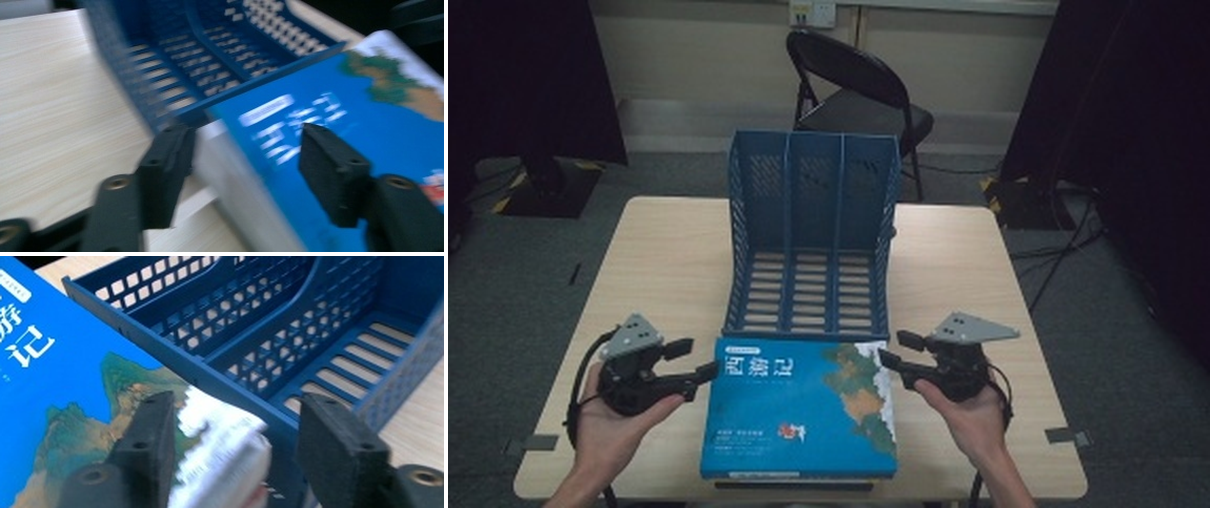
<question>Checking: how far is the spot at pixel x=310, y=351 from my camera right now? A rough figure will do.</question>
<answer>Looks like 311mm.</answer>
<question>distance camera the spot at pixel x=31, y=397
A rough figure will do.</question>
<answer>Roughly 169mm from the viewpoint.</answer>
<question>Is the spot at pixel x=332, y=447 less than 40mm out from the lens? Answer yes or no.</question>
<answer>no</answer>
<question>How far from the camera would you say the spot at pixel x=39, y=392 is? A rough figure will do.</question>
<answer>Roughly 170mm from the viewpoint.</answer>
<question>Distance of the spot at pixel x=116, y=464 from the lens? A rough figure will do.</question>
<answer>The camera is 71mm from the spot at pixel x=116, y=464.</answer>
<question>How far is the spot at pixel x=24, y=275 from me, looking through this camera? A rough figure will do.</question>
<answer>The depth is 221mm.</answer>
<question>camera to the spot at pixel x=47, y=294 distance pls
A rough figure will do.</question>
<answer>It's about 207mm away.</answer>
